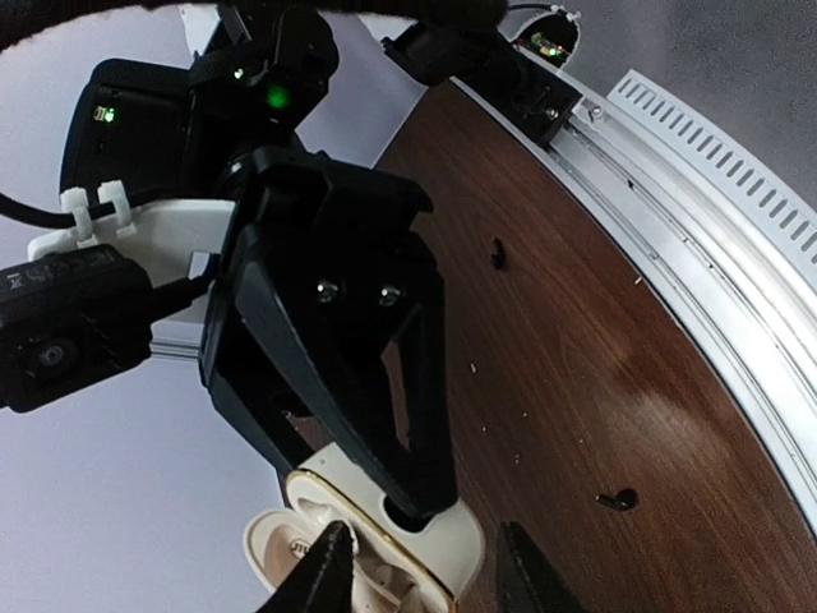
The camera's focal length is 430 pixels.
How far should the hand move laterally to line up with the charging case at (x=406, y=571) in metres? 0.004 left
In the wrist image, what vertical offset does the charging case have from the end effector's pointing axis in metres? 0.002 down
